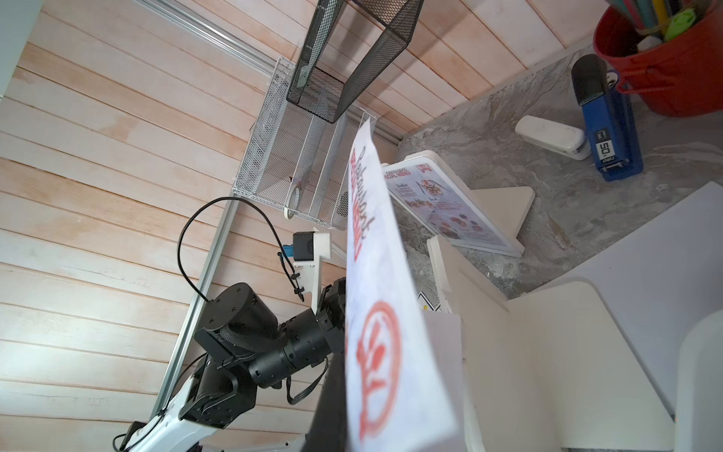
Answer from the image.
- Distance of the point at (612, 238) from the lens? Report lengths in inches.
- That's 11.6 inches.
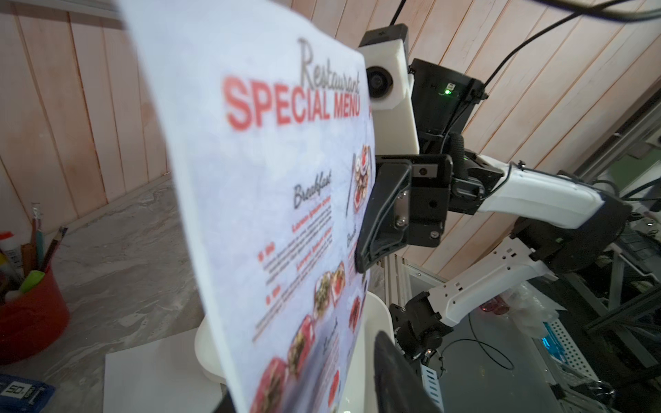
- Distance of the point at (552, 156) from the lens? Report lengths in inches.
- That's 23.6 inches.
